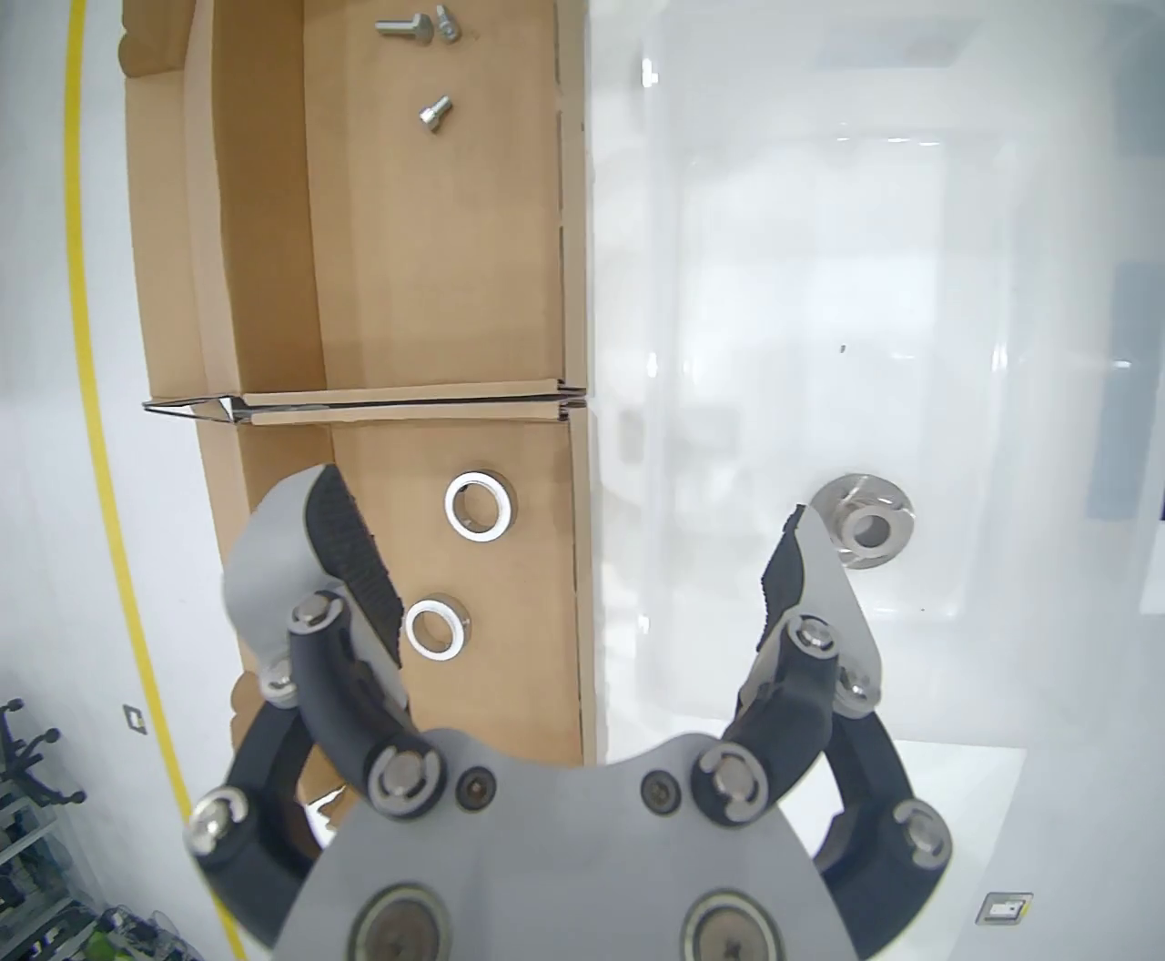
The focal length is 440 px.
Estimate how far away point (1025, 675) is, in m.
0.245
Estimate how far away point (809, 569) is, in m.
0.094
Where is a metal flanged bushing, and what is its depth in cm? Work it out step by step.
Pixel: (867, 515)
Endpoints: (845, 475), (891, 559)
Size in the image = √((891 - 845)² + (559 - 475)²) = 96 px
True size ≈ 5.2 cm
Depth = focal length × true size / size in the image = 440 × 5.2 / 96 = 23.8 cm
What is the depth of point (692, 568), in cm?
28.3
